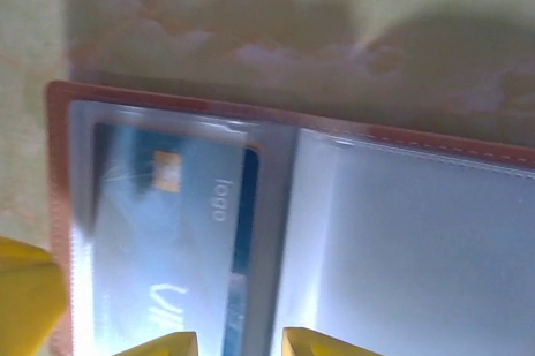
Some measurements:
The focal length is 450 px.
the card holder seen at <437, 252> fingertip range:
4.8 cm
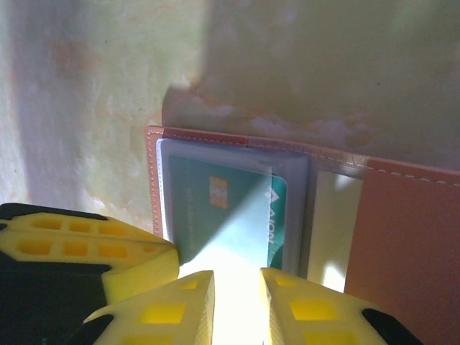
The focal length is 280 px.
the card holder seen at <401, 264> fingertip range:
4.9 cm
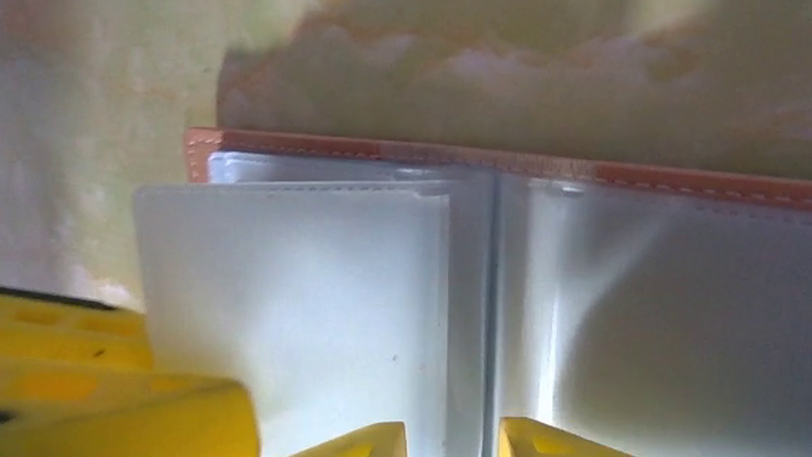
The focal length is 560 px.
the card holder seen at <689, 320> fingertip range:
4.3 cm
